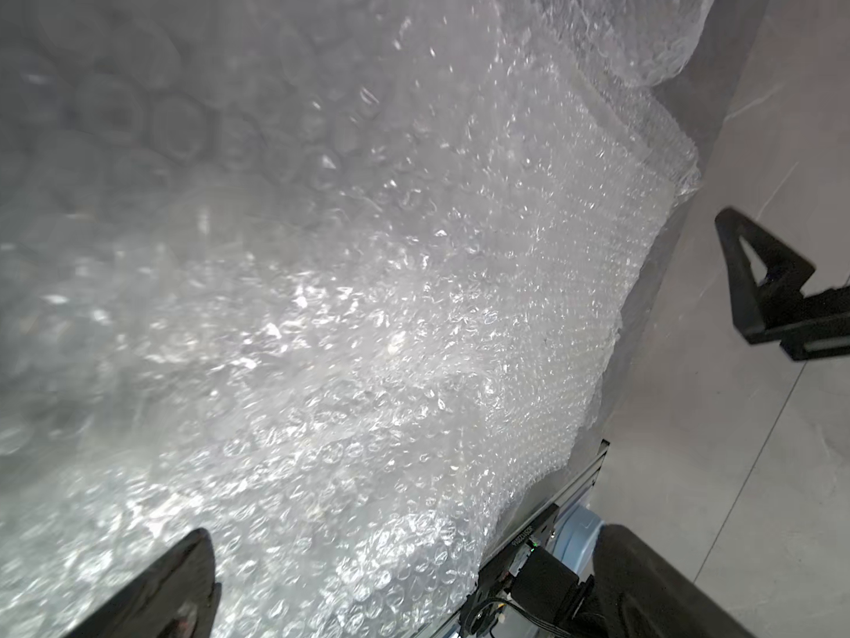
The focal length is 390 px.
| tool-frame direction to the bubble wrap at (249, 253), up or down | up |
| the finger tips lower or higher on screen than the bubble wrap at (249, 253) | lower |
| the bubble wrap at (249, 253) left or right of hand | left |
